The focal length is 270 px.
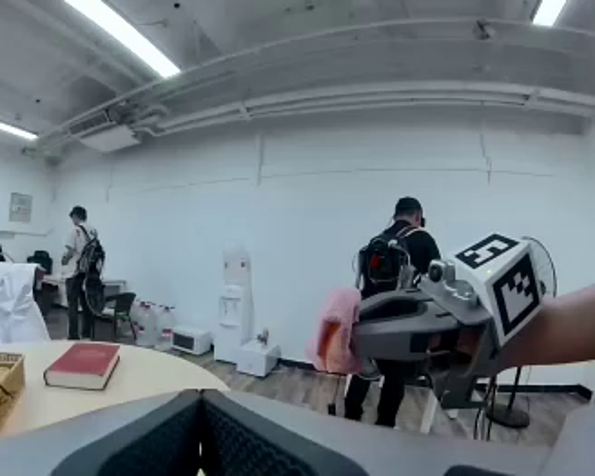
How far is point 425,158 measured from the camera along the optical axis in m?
2.944

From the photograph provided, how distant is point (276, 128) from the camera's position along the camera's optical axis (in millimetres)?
3294

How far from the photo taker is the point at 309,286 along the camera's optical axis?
9.698ft

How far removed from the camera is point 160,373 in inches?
29.35

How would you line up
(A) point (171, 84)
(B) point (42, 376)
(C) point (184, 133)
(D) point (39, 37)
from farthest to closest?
(C) point (184, 133)
(A) point (171, 84)
(D) point (39, 37)
(B) point (42, 376)

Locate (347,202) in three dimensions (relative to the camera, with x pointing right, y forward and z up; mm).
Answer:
(527, 3025, 368)

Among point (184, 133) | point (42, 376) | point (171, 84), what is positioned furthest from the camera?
point (184, 133)

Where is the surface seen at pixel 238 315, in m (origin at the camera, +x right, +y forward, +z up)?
(-0.606, 2.864, -0.838)

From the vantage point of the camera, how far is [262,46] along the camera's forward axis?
7.787 ft

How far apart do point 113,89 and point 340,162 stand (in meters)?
3.035

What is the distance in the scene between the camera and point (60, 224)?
386.1 cm

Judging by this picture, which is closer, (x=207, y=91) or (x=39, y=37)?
(x=39, y=37)

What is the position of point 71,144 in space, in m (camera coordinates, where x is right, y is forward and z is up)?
(-4.013, 3.811, 1.893)

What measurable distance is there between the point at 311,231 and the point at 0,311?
9.070ft

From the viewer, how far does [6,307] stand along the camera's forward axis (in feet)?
2.545

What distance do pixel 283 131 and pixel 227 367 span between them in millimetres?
2766

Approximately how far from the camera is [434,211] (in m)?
2.863

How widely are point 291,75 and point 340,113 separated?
28.06 inches

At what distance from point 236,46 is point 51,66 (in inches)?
93.70

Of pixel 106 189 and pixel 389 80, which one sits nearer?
pixel 389 80

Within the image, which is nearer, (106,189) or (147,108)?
(147,108)

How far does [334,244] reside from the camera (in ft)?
9.784

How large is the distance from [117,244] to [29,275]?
9.706ft
